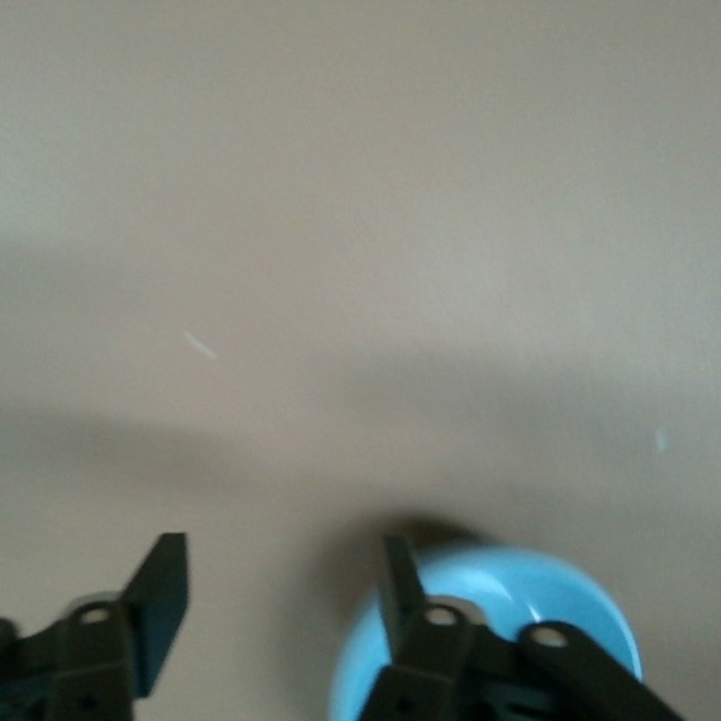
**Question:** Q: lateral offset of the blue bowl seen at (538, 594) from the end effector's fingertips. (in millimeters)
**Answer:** 109 mm to the right, approximately.

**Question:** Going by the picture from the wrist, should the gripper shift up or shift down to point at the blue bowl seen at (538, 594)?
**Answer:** Move the hand down.

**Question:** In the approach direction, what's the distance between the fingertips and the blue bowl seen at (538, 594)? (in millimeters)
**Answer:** About 93 mm.

